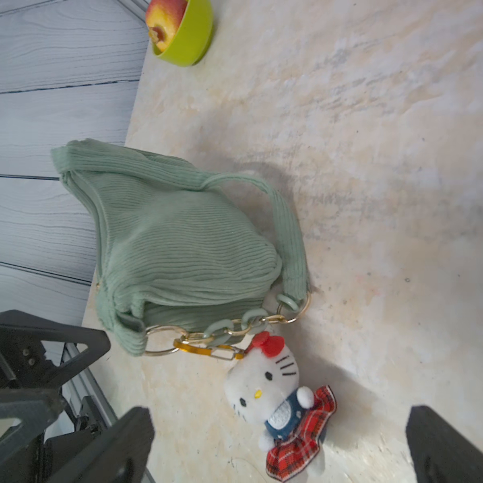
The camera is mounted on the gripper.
Operator: How far apart are the jaw tips and the decoration at 265,384? (in m)
Robot: 0.083 meters
